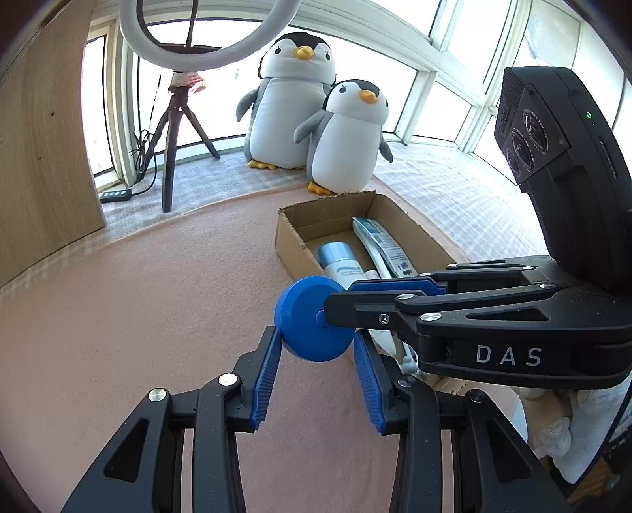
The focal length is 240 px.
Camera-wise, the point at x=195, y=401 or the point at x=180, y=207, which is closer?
The point at x=195, y=401
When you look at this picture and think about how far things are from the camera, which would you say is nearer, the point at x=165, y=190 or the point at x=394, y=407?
The point at x=394, y=407
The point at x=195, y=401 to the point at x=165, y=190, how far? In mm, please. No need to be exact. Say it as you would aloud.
Three hundred forty-two millimetres
